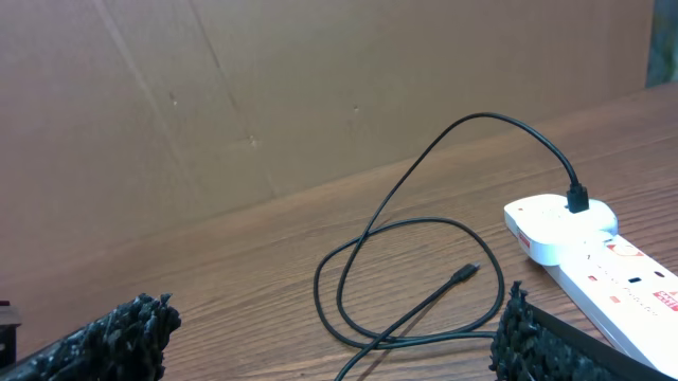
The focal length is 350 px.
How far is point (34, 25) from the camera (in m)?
0.541
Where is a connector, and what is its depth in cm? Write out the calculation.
Position in the image: (577, 195)
Opposite edges: (577, 184), (577, 212)
Apparent span = 212 - 184 = 28 px
True span ≈ 2.4 cm
Depth = focal length * true span / apparent span = 350 * 2.4 / 28 = 30.0 cm
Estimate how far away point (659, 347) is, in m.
0.208
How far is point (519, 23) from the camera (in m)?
0.530
